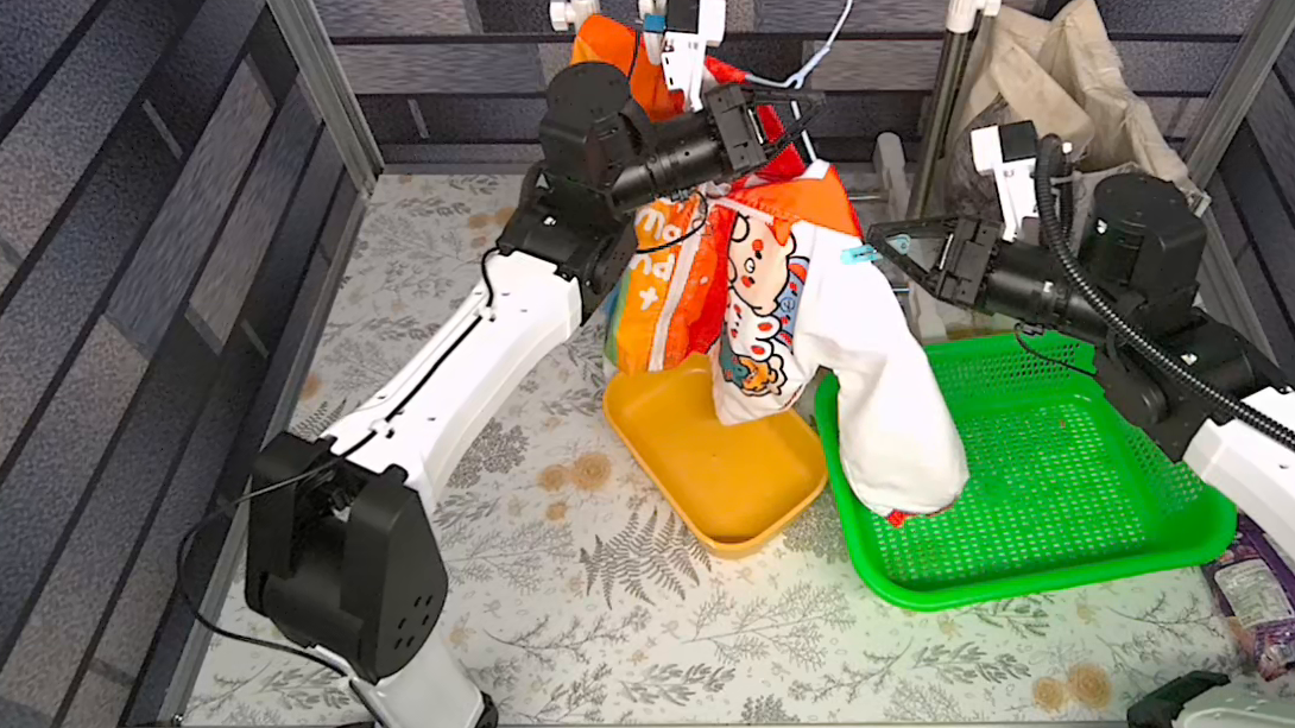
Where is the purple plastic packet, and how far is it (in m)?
(1287, 630), 0.799 m
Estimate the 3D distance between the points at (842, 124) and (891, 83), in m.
0.104
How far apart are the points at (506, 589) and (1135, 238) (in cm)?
67.9
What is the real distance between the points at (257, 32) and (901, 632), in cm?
96.2
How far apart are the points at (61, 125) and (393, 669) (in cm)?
53.6
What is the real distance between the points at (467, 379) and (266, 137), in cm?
67.6
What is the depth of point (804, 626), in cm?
84.2
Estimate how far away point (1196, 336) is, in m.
0.553
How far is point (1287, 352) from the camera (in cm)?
106.4
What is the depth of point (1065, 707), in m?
0.794
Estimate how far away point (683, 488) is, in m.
0.943
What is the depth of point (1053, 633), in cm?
83.9
